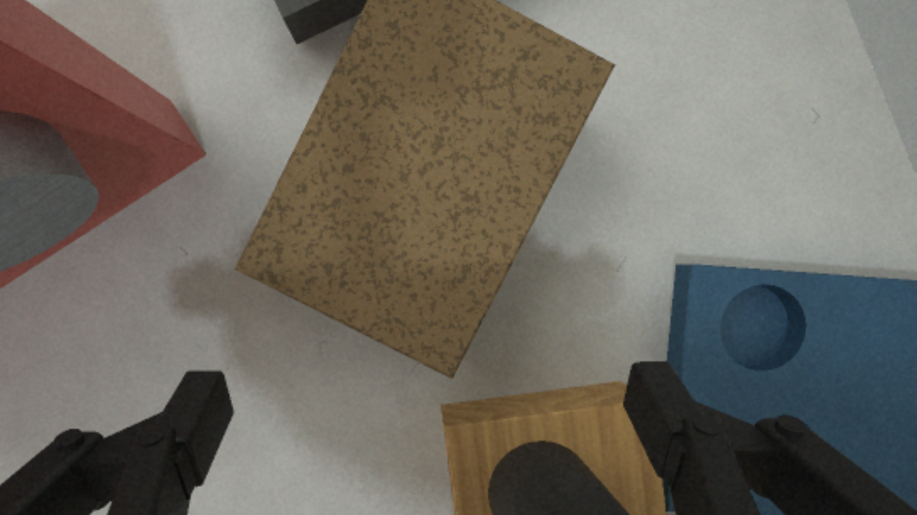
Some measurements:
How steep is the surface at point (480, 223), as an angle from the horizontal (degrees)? 0 degrees
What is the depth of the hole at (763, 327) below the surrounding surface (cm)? 1 centimeter
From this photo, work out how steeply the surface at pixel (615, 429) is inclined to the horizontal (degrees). 0 degrees
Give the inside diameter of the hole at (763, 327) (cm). 3 centimeters
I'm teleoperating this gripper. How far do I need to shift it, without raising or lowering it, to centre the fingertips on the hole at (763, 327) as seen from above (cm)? 12 centimeters
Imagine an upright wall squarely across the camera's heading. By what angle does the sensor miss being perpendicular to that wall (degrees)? 5 degrees
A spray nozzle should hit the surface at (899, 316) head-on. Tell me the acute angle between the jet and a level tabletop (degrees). 90 degrees
